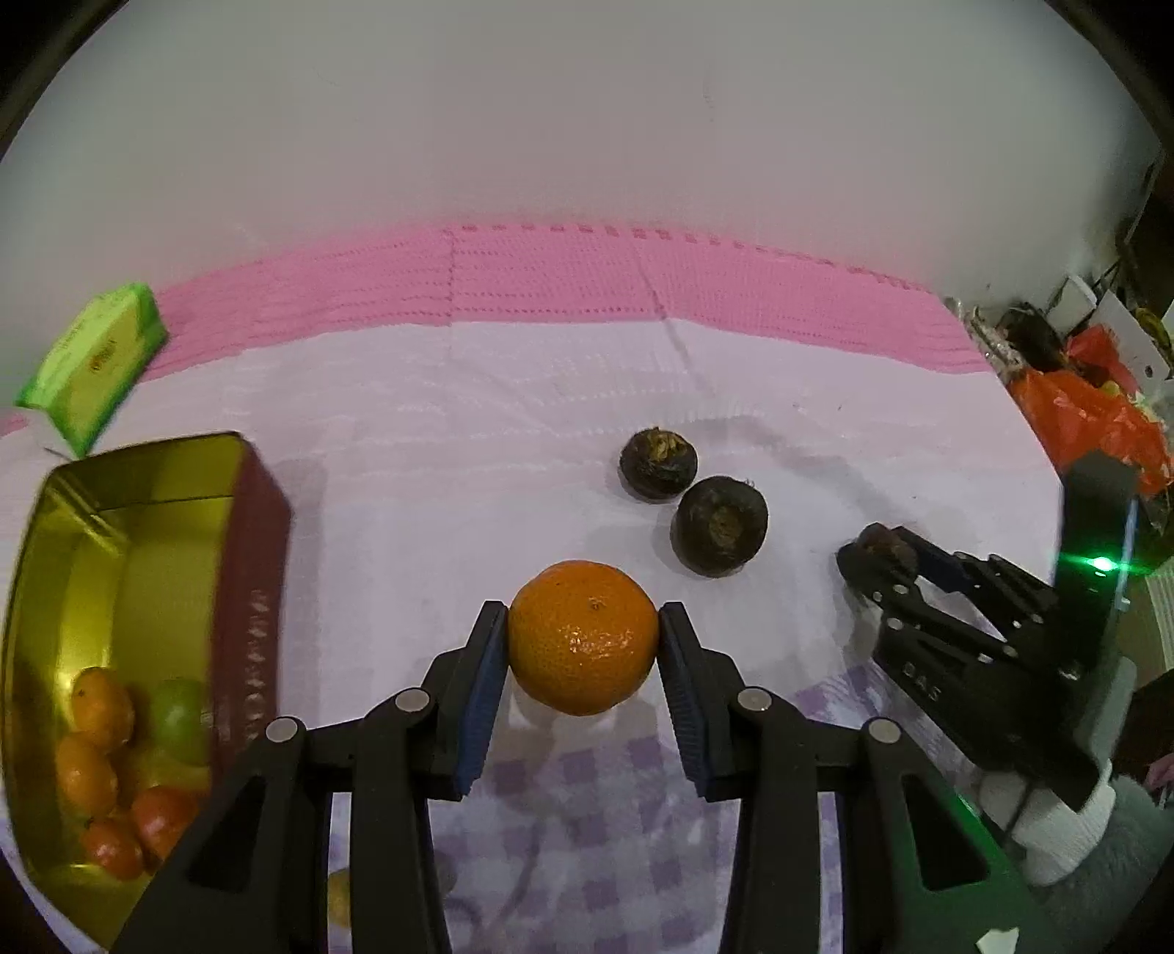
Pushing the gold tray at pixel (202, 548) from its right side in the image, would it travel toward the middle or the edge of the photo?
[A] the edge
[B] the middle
A
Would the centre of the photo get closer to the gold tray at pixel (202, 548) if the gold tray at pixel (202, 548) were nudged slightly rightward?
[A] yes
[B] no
A
